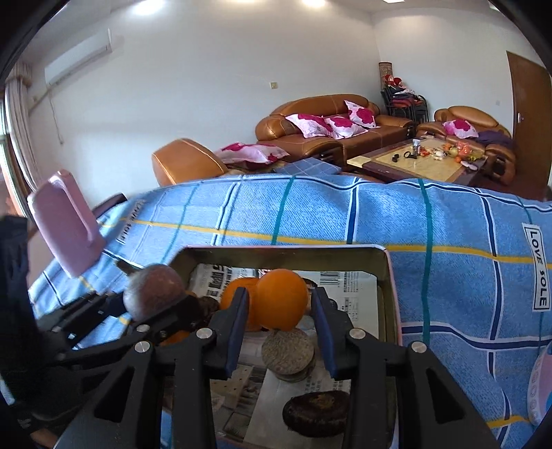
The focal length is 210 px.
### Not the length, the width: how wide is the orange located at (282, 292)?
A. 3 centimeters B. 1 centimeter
A. 3 centimeters

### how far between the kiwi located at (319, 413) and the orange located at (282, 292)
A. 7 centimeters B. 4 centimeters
A. 7 centimeters

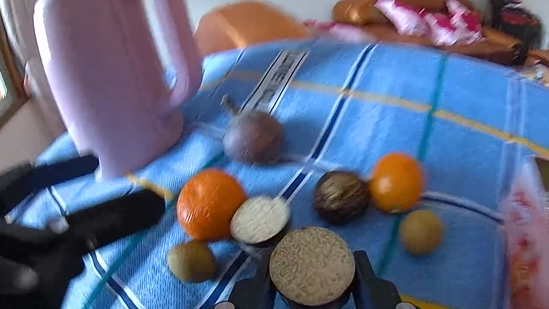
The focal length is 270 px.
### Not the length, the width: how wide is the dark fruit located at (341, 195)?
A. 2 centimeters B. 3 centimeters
B. 3 centimeters

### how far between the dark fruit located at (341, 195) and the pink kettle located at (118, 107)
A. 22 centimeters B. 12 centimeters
A. 22 centimeters

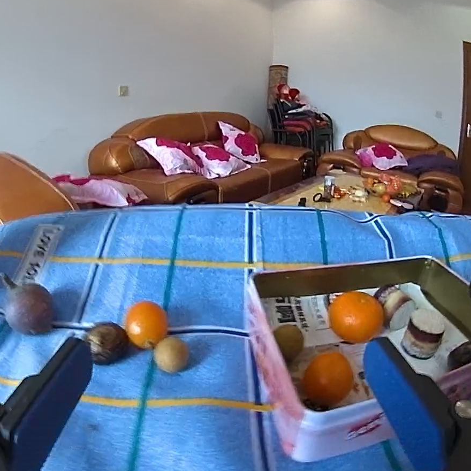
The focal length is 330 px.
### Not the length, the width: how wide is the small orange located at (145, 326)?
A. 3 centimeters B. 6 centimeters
A. 3 centimeters

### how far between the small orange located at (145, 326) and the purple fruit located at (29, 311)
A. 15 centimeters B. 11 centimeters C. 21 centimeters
B. 11 centimeters

